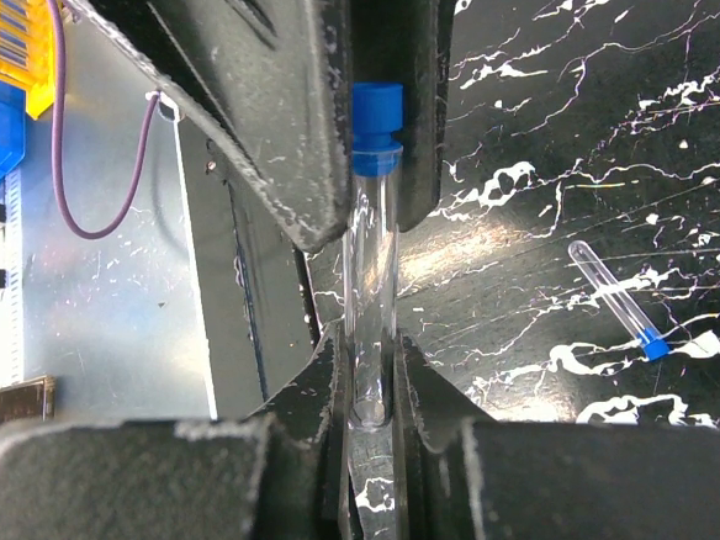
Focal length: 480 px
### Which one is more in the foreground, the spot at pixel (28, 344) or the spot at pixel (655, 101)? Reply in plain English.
I'd say the spot at pixel (655, 101).

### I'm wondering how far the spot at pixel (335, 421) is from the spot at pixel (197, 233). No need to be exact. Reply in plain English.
roughly 0.45 m

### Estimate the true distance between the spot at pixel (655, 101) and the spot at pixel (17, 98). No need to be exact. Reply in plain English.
Just about 0.85 m.

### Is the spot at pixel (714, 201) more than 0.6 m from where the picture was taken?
no

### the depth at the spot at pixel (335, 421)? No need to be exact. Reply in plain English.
The camera is 0.08 m from the spot at pixel (335, 421).

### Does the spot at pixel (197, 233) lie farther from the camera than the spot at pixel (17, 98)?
no

